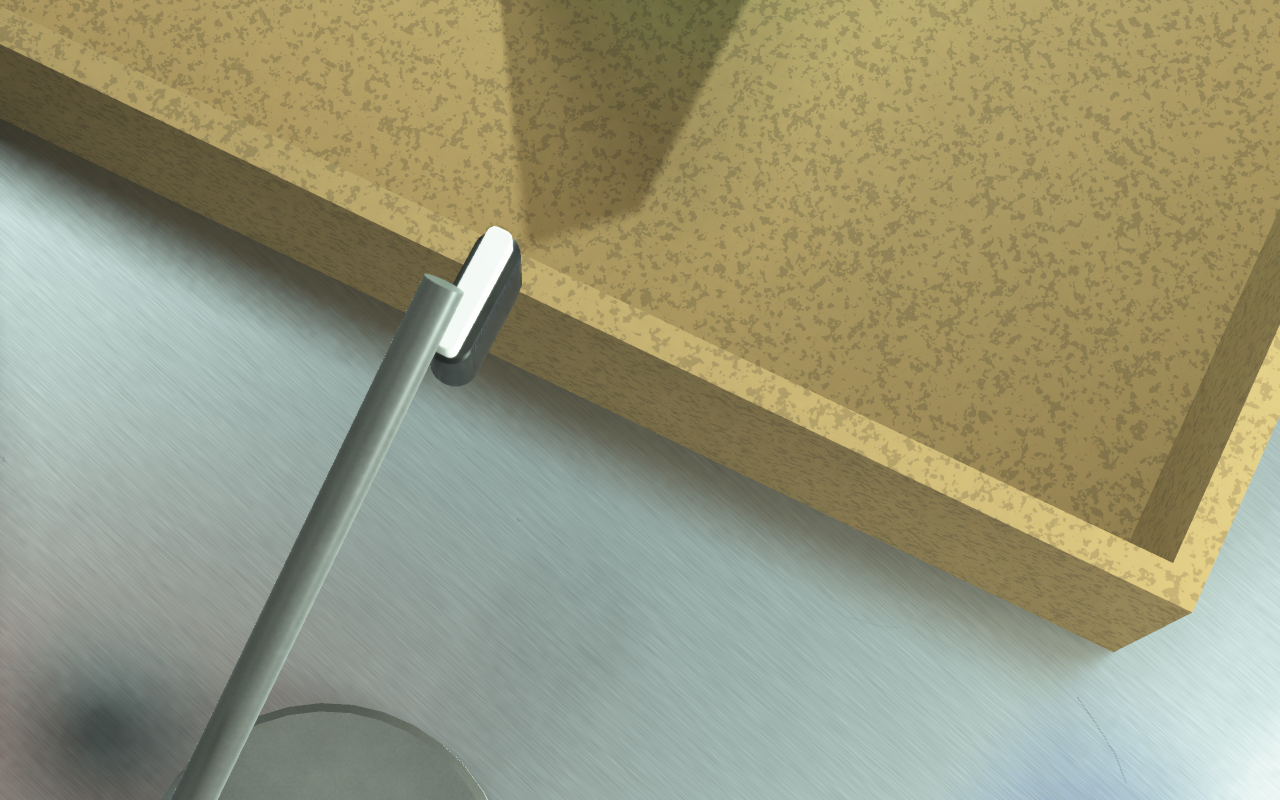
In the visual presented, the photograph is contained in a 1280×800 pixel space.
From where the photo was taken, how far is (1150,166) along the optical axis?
0.852 m

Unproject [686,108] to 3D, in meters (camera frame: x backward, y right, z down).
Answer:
(-0.856, 0.017, -0.104)

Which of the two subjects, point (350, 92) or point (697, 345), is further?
point (350, 92)

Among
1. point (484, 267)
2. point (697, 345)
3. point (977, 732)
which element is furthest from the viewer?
point (977, 732)

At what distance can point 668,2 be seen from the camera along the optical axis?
2.835 feet

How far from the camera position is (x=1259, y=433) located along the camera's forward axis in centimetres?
71.3

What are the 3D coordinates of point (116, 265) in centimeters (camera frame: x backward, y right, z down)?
(-84.8, -18.5, -4.8)

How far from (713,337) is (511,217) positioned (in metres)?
0.084

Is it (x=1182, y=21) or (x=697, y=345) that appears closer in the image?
(x=697, y=345)

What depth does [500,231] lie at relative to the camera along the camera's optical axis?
1.674 feet

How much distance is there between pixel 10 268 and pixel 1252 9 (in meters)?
0.454

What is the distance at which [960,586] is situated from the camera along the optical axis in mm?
825

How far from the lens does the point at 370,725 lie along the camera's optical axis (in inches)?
31.55

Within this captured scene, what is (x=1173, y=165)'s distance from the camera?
0.852m

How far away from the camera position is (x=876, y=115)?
0.856 m

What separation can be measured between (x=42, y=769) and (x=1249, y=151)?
473 mm

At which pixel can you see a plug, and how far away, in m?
(479, 306), 0.510 m

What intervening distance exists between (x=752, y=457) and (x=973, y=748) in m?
0.126
